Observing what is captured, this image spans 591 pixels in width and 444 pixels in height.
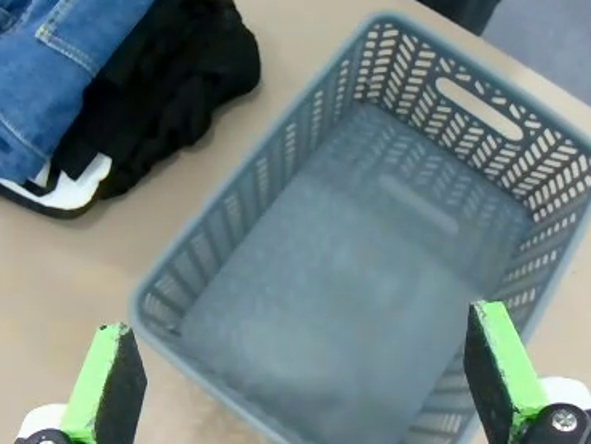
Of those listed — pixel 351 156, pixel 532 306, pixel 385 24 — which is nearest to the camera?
pixel 532 306

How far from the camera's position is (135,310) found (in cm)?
34.5

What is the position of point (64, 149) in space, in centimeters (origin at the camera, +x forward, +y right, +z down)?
(43.7, -18.4, -5.5)

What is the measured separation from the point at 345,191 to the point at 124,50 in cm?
22.1

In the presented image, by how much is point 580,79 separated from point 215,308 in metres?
1.571

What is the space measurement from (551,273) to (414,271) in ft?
0.445

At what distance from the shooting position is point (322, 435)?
1.456 feet

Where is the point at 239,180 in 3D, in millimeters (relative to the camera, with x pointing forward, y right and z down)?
(387, -37, -27)

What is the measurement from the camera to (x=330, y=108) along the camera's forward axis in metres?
0.474

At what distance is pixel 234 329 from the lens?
0.466 m

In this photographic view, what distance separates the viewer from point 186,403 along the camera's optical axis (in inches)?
17.74

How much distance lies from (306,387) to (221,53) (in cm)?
28.4

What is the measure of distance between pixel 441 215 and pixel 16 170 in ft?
1.168

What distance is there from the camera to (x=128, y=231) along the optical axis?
0.491 metres

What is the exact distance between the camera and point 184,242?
369mm

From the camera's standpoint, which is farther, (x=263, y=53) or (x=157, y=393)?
(x=263, y=53)

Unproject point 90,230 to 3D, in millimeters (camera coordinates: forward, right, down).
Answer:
(489, -179, 9)

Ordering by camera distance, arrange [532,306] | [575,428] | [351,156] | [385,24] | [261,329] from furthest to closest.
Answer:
[351,156] → [261,329] → [385,24] → [532,306] → [575,428]

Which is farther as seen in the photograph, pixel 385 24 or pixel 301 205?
pixel 301 205

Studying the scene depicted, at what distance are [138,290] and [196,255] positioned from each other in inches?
2.48

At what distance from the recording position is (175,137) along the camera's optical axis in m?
0.484

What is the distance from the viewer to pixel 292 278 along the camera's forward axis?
482 mm

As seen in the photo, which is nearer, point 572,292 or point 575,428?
point 575,428
